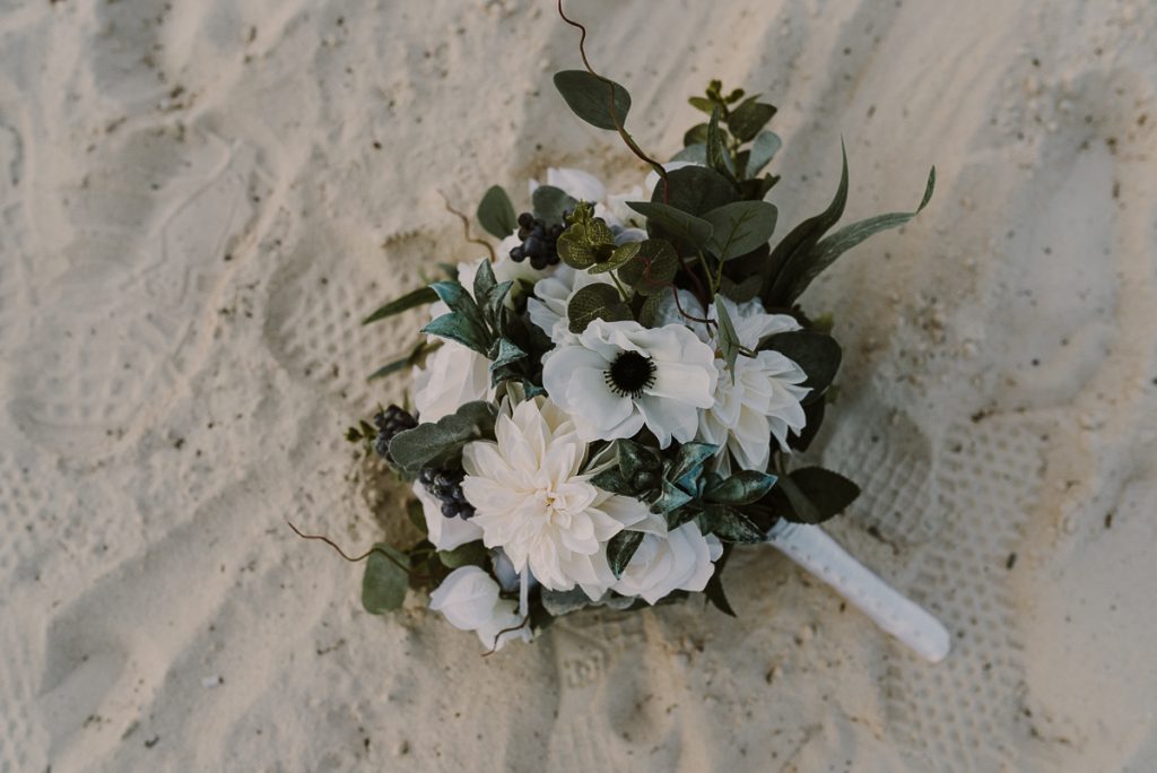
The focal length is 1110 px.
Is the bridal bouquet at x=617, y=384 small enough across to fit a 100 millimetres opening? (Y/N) N.
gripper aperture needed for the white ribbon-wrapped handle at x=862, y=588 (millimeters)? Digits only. 25
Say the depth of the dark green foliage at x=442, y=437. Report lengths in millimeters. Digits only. 593
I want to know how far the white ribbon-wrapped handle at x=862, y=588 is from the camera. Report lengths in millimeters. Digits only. 786
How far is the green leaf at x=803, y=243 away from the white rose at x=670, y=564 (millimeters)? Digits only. 213
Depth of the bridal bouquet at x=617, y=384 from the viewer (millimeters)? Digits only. 554
